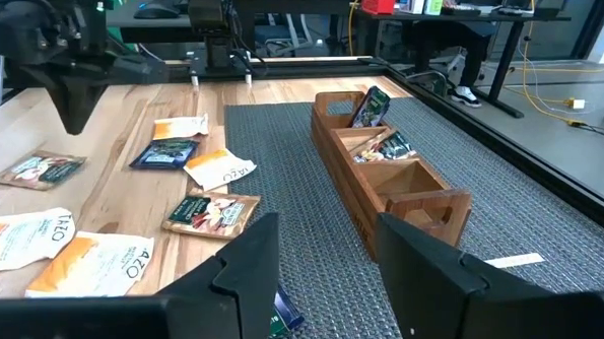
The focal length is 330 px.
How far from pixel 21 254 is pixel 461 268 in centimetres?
33.4

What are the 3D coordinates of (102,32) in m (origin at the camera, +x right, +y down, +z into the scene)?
(-0.202, -0.138, 0.327)

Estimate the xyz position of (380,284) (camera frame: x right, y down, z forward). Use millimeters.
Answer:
(61, 91, 258)

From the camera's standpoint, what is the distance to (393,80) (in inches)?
28.36

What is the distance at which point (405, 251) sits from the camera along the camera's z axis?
0.081 m

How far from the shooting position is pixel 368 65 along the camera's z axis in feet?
2.546

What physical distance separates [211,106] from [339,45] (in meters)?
3.104

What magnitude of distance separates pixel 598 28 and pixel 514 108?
6.933 feet

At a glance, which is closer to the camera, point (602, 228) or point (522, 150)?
point (602, 228)

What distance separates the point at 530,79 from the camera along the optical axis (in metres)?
3.601

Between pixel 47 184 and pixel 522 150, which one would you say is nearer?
pixel 47 184

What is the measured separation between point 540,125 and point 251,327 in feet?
10.439

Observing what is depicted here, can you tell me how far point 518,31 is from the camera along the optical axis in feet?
8.756

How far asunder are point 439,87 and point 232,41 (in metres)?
0.429

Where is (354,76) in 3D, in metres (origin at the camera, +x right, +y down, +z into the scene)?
(0.119, -0.209, 0.739)

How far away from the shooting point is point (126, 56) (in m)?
0.318

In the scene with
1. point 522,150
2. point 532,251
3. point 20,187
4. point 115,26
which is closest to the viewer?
point 532,251

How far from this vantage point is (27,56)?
0.264 metres

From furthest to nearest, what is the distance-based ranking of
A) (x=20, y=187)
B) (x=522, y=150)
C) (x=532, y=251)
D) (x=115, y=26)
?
1. (x=115, y=26)
2. (x=522, y=150)
3. (x=20, y=187)
4. (x=532, y=251)

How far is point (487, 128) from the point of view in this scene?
0.477m

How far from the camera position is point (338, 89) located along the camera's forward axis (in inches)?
25.93

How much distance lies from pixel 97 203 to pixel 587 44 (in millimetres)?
5301

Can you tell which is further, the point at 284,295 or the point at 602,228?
the point at 602,228
